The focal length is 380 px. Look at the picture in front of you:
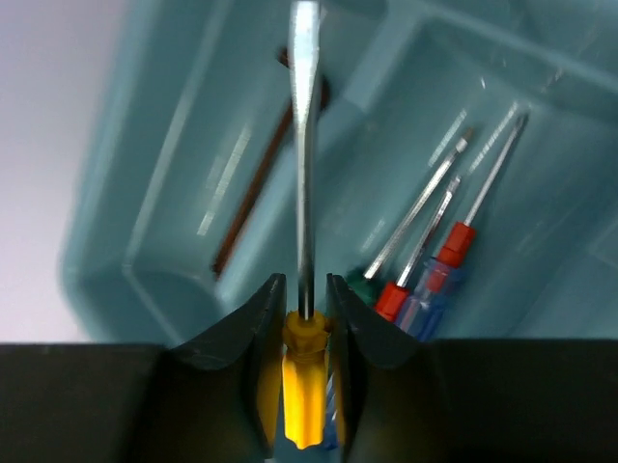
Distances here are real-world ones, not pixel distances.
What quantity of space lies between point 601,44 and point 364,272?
0.145 meters

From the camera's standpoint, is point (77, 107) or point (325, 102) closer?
point (325, 102)

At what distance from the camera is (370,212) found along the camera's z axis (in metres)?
0.214

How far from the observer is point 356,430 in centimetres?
7.8

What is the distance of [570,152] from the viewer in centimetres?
16.8

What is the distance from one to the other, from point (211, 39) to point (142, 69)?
4.6 centimetres

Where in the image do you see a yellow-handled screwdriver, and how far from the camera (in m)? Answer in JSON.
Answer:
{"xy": [304, 386], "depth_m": 0.123}

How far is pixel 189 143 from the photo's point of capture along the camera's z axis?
264mm

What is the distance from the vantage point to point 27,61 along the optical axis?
24.8 centimetres

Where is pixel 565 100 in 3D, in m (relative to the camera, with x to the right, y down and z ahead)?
(0.106, -0.053, 0.153)

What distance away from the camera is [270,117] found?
10.27 inches

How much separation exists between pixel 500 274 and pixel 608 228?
0.208 ft

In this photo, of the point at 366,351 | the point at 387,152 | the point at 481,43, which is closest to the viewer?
the point at 366,351

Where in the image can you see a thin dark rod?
[256,188]

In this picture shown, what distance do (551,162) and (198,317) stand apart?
24.8 centimetres

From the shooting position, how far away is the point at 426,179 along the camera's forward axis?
0.667 ft

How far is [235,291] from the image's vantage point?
0.671 ft

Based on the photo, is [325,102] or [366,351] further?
[325,102]

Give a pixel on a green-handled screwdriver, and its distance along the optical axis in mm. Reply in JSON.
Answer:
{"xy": [362, 280], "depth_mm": 221}

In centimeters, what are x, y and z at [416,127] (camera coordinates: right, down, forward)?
(5.7, -5.2, 19.4)
